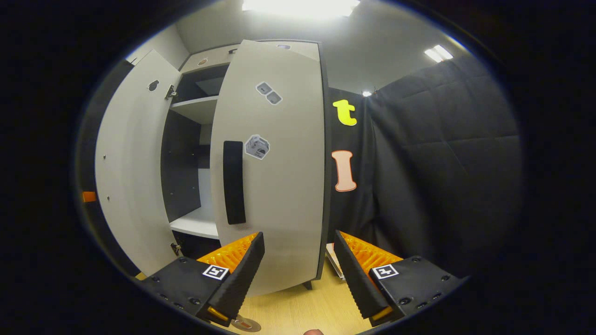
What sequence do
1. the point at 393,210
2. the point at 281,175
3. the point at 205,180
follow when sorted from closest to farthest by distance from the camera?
the point at 281,175
the point at 205,180
the point at 393,210

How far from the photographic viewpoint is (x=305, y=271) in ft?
1.22

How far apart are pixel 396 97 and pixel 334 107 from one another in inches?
20.26

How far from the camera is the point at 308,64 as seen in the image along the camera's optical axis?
0.34 metres

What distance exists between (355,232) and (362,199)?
0.31 metres

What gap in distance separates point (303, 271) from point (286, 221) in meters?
0.23

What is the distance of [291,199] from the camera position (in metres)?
0.34

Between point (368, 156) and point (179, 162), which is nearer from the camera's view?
point (179, 162)

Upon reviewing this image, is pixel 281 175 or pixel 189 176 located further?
pixel 189 176

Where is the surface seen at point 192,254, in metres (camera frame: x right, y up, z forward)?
(-0.470, -0.421, 0.428)

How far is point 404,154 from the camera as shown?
788 mm

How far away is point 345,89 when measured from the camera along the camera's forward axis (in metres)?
1.11

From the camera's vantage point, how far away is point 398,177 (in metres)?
0.83

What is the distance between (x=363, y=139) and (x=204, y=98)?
1101 millimetres

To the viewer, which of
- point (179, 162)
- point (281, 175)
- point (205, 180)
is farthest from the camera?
point (205, 180)

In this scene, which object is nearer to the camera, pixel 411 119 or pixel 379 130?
pixel 411 119

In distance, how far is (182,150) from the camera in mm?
483

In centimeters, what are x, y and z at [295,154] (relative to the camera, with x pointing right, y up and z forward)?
(-0.5, 4.4, 34.2)

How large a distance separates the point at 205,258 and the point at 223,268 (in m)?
0.03

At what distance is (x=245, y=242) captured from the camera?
0.12 metres

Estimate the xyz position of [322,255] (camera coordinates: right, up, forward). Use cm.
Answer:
(7.8, -30.1, 39.2)

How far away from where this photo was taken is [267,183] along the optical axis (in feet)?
1.04

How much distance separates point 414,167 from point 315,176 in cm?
76.3
